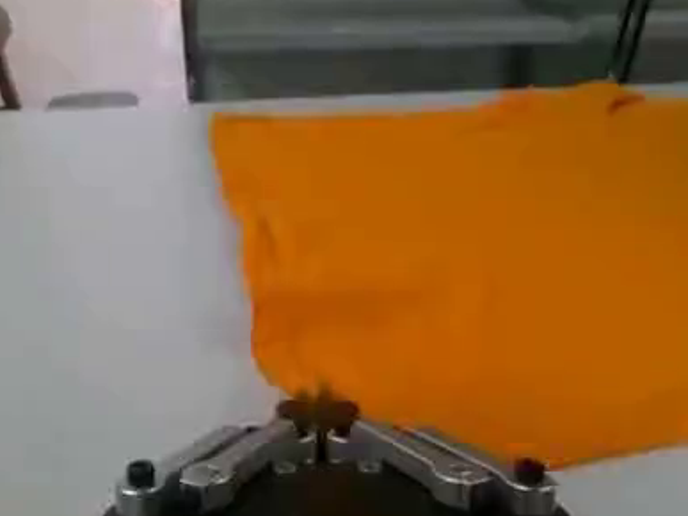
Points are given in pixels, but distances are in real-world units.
the point at (344, 299) ↔ the point at (88, 438) distance - 148mm
shallower of the point at (344, 299) and the point at (59, 64) - the point at (344, 299)
camera range to the point at (88, 438) - 236mm
